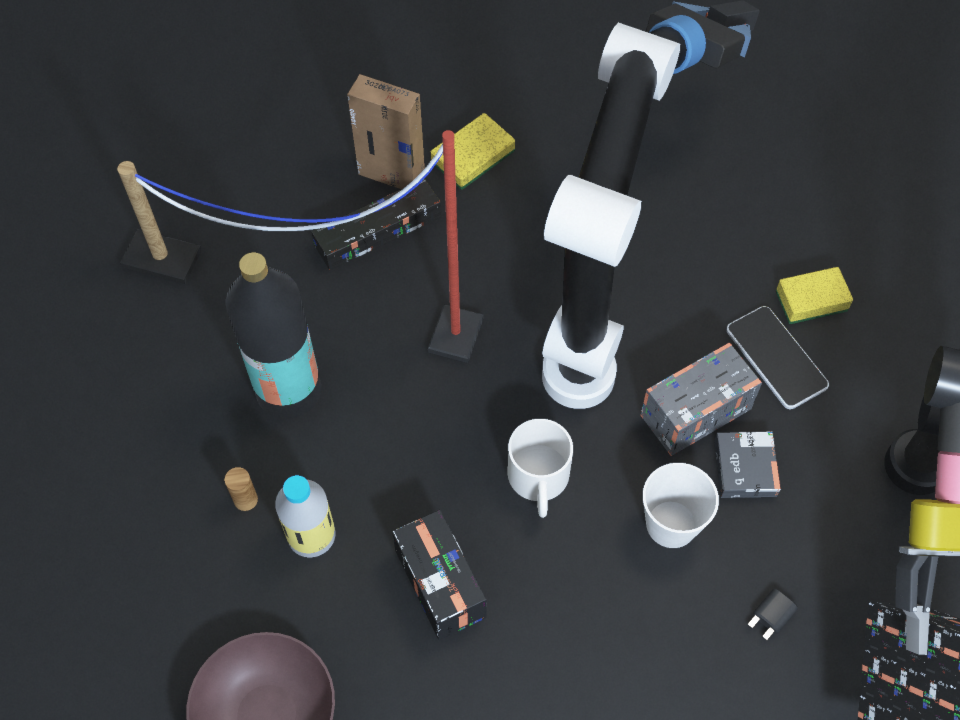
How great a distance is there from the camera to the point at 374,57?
202.9cm

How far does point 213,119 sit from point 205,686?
2.844 ft

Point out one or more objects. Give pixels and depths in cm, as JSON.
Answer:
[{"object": "box", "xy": [700, 398], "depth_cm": 166.0}, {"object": "cup", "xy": [678, 503], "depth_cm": 167.1}]

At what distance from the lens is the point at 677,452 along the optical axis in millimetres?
1708

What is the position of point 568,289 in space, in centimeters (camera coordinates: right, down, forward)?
(10.2, -8.1, 150.7)

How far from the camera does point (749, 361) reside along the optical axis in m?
1.771

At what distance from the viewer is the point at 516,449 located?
169.1 cm

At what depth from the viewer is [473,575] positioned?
5.103 feet

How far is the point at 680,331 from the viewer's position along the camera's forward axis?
1796mm

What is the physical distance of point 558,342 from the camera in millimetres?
1647

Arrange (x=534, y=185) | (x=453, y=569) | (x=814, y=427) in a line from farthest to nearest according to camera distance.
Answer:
(x=534, y=185), (x=814, y=427), (x=453, y=569)

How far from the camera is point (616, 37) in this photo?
162.0cm

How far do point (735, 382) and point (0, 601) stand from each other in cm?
95.7

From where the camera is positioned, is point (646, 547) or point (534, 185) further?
point (534, 185)

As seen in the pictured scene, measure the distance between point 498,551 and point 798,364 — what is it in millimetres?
482

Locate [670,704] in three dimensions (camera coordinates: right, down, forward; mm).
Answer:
(226, 408, 1554)

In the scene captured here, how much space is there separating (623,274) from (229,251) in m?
0.558
